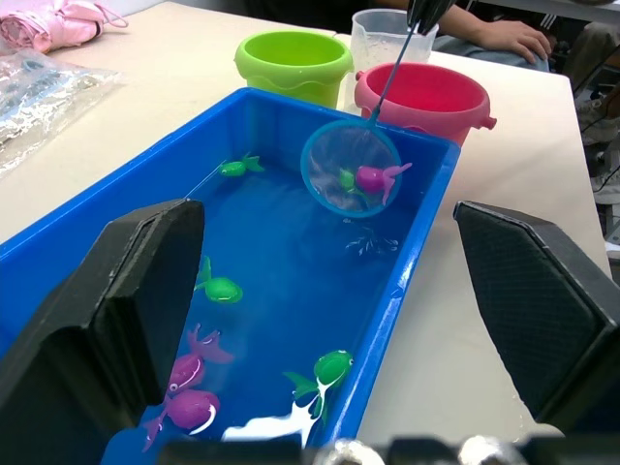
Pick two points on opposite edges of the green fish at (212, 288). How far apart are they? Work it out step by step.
Physical span ~ 1.7 cm
Edges: (206, 296), (224, 277)
Apparent span = sqrt((224 - 206)**2 + (296 - 277)**2) = 26 px
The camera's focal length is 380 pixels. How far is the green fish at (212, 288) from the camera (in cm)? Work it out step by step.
Distance = focal length * physical span / apparent span = 380 * 1.7 / 26 = 24.8 cm
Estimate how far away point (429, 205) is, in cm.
23.9
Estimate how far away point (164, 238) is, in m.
0.068
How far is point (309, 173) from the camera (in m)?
0.295
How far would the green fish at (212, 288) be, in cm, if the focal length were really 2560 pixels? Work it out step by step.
Distance = focal length * physical span / apparent span = 2560 * 1.7 / 26 = 167.4 cm
